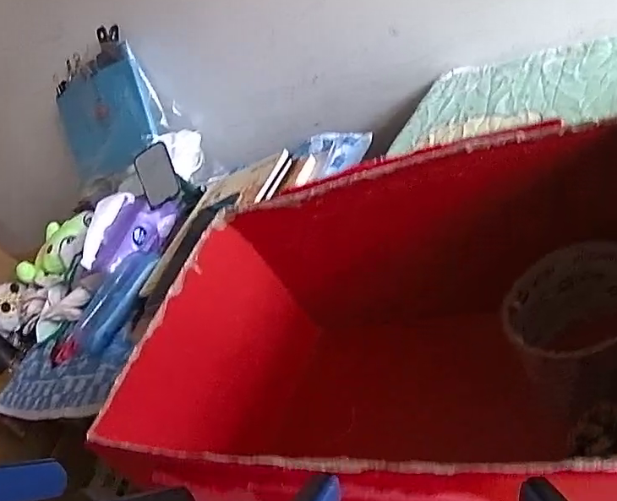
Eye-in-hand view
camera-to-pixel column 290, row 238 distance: 43.3 cm
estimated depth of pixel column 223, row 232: 43.9 cm
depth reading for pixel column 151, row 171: 89.3 cm
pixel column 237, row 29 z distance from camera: 85.7 cm
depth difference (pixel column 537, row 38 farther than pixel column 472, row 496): 48.2 cm
